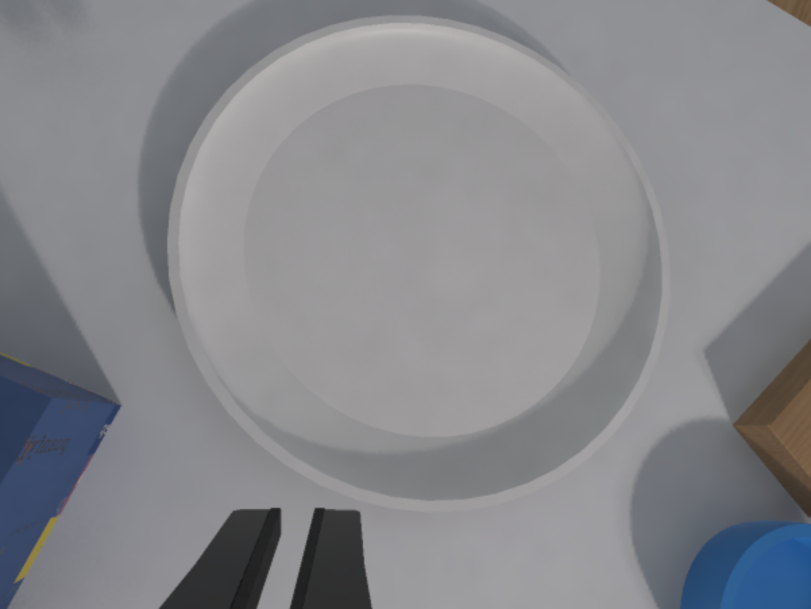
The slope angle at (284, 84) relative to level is 26 deg.
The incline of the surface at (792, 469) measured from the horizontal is 89 deg.
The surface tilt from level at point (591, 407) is 25 deg.
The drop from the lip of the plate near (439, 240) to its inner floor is 1.1 cm.
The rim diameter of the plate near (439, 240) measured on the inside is 17.6 cm.
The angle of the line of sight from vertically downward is 16 deg.
